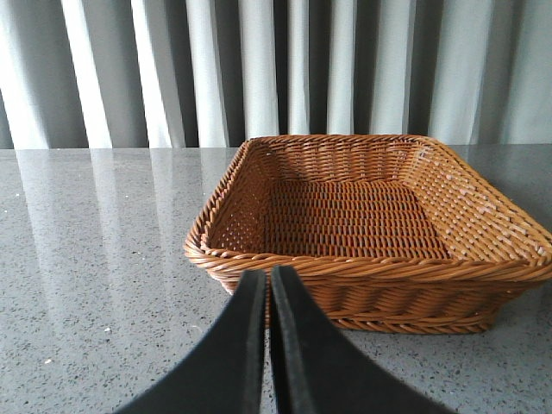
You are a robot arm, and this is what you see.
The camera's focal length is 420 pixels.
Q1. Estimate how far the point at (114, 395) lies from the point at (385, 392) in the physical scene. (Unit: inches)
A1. Straight line: 9.4 in.

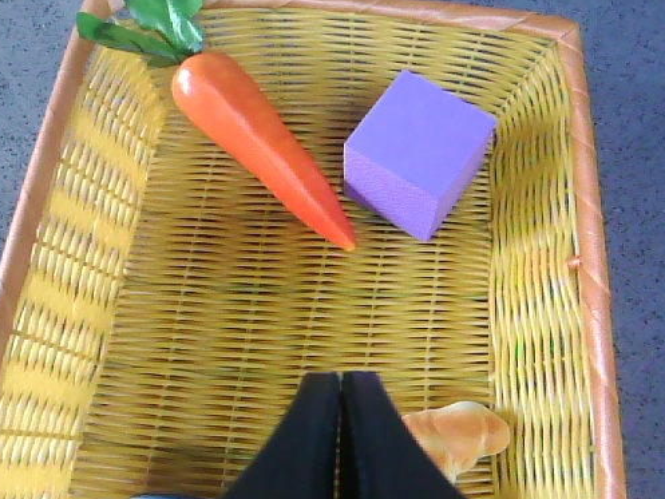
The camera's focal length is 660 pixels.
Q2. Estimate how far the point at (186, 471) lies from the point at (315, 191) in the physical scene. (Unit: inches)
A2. Straight line: 6.4 in.

